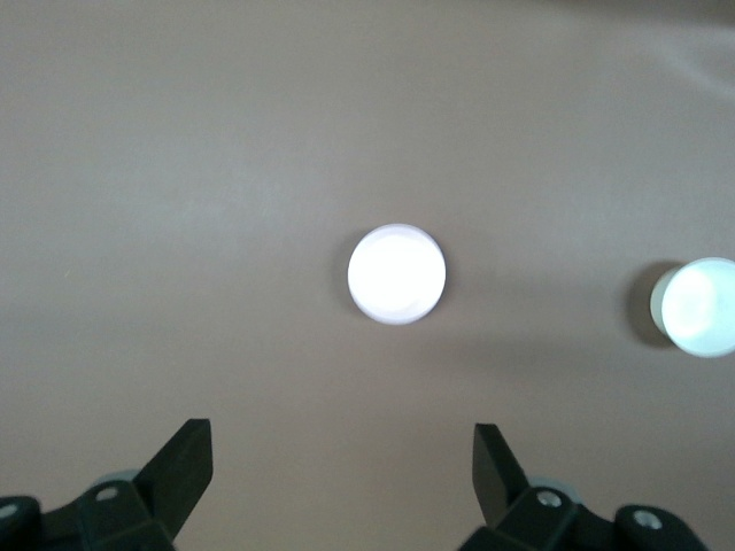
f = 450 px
<question>Which of pixel (139, 385) or pixel (177, 496) is the shorter distance from the camera?</question>
<answer>Pixel (177, 496)</answer>
<question>distance from camera to pixel (403, 154) (inches)? A rough figure will do.</question>
<answer>23 inches</answer>
<question>From this vantage point, how far off is the pink bowl at (396, 274) (inches)? A rough figure will do.</question>
<answer>23 inches</answer>
<question>Checking: how far is the white bowl at (697, 309) from my camera right now (inches)? A rough figure will do.</question>
<answer>23 inches</answer>
<question>How far from the camera would you say pixel (269, 431) is (inches)? A rough figure will do.</question>
<answer>24 inches</answer>
<question>What is the Euclidean distance between the white bowl at (697, 309) and the pink bowl at (396, 274) (inches)? A rough figure will do.</question>
<answer>15 inches</answer>
